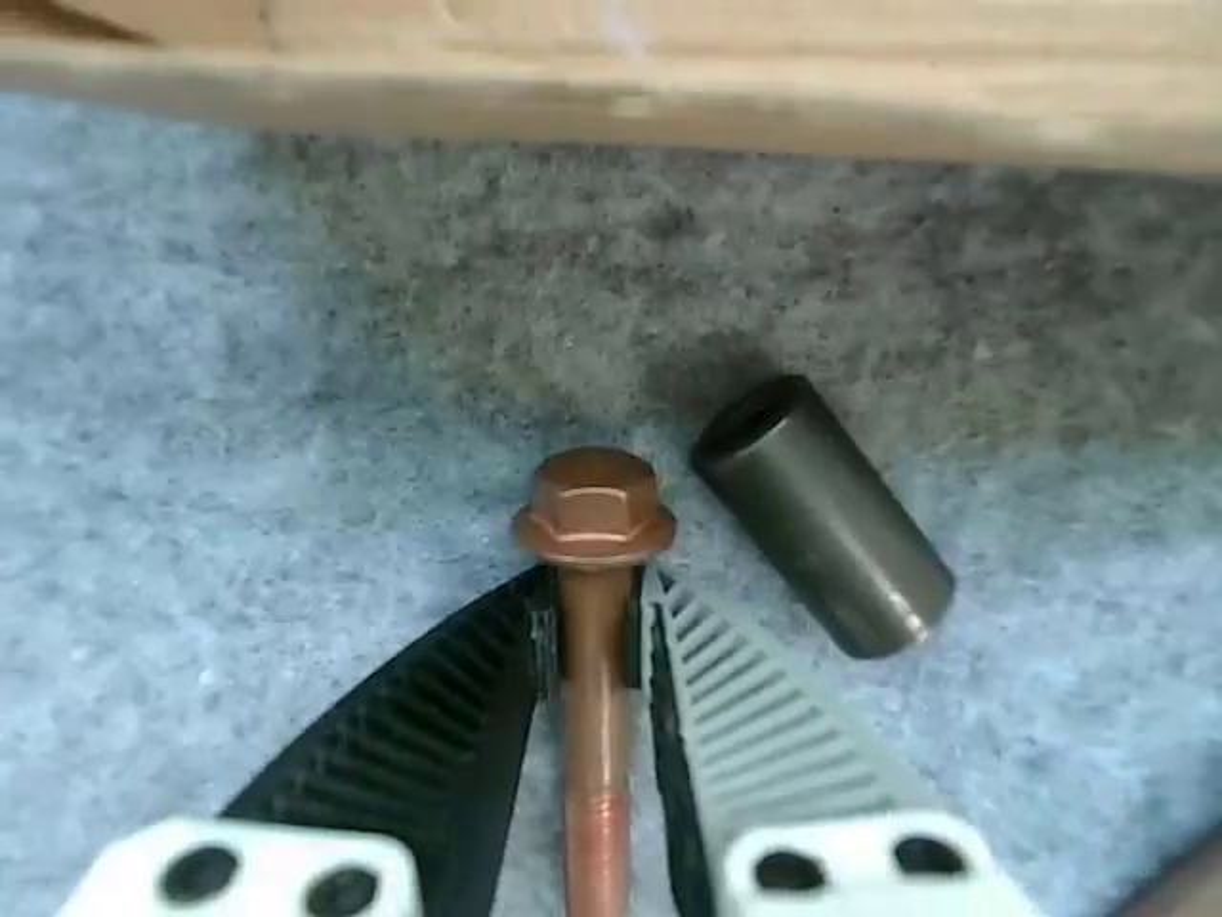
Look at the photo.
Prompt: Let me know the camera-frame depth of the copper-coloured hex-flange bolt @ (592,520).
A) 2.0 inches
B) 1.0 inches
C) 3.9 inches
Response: C) 3.9 inches

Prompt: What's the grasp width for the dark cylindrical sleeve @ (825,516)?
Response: 0.6 inches.

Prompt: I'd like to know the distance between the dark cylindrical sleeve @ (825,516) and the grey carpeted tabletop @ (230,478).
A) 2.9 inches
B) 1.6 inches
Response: A) 2.9 inches

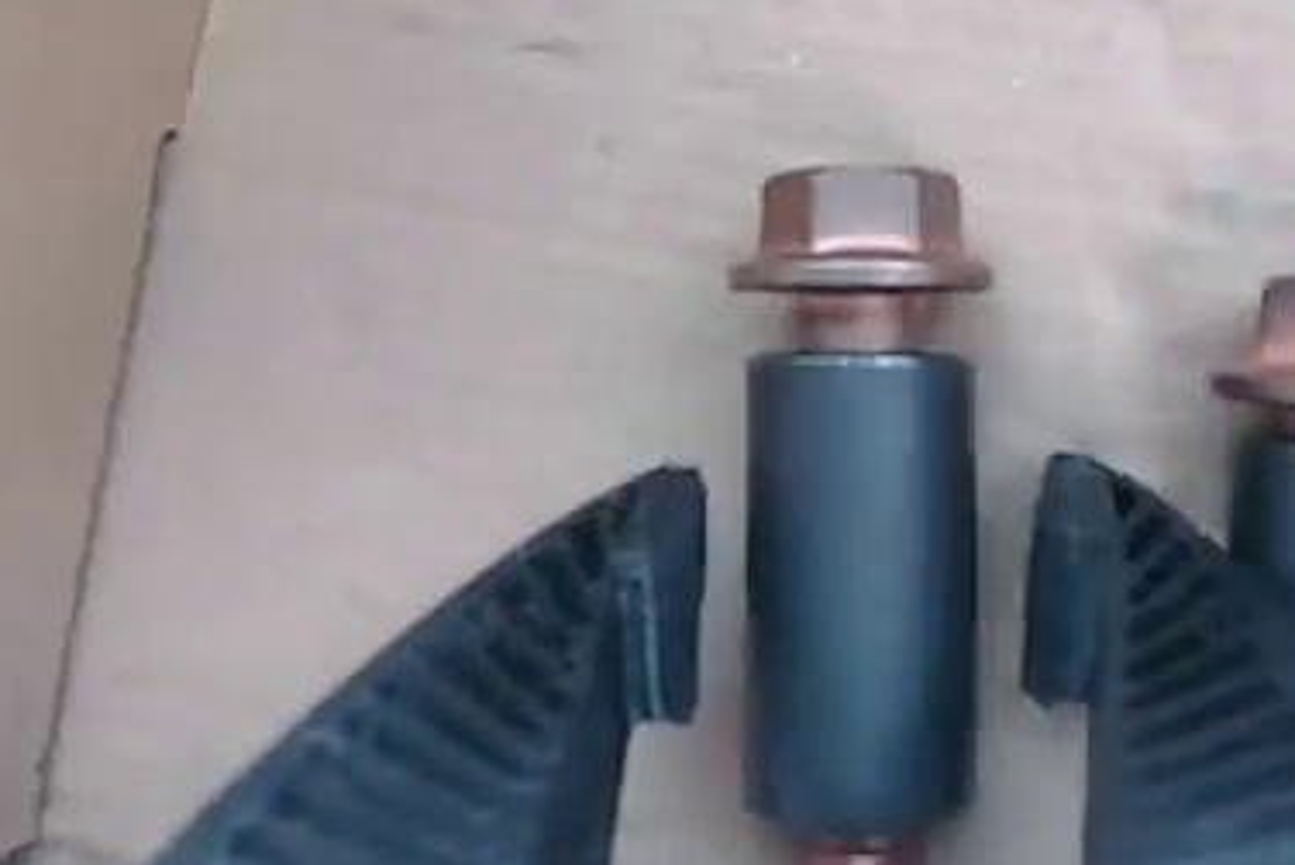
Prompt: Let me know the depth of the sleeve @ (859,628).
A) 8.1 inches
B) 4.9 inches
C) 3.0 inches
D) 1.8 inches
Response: B) 4.9 inches

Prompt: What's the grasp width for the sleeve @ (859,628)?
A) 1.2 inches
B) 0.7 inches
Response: B) 0.7 inches

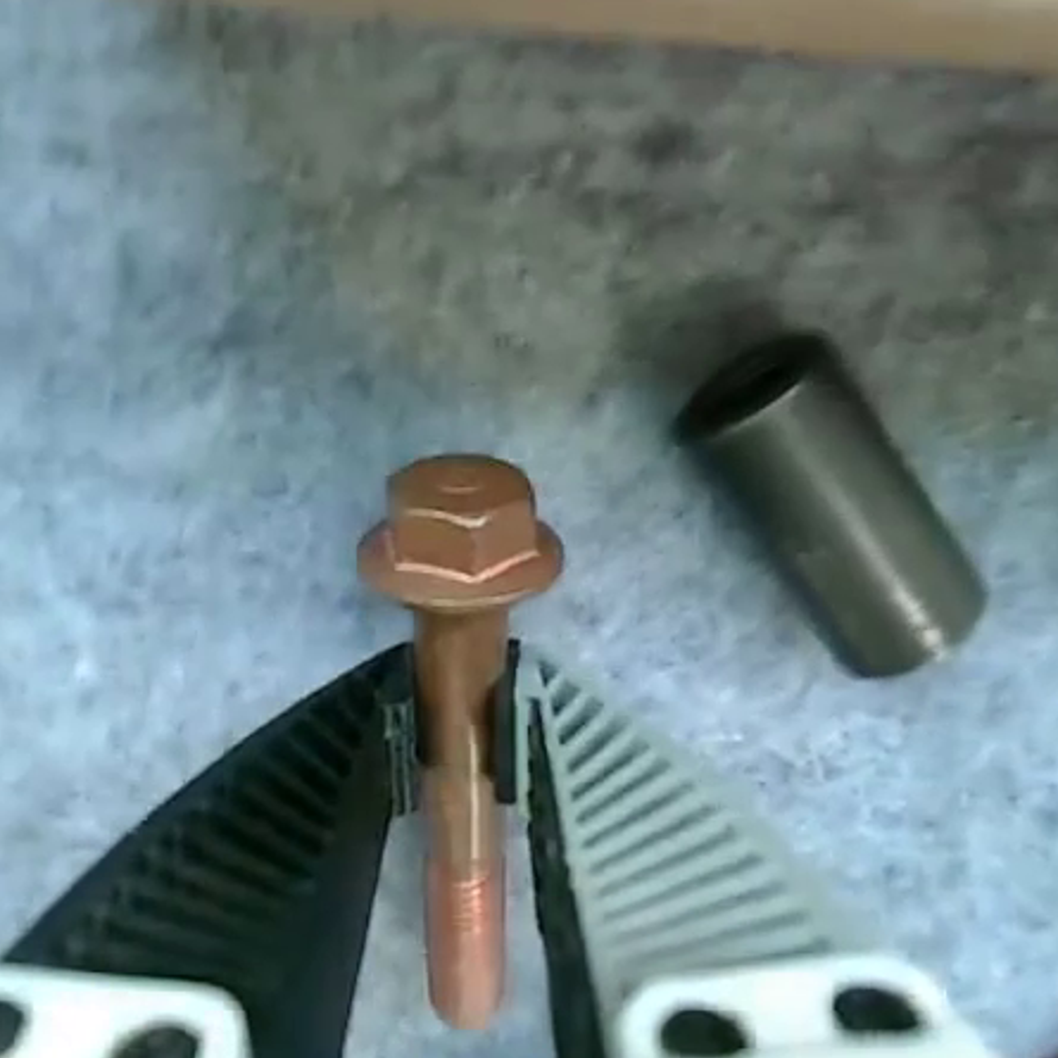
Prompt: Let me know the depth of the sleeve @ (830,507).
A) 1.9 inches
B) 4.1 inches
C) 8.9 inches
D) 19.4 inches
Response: B) 4.1 inches

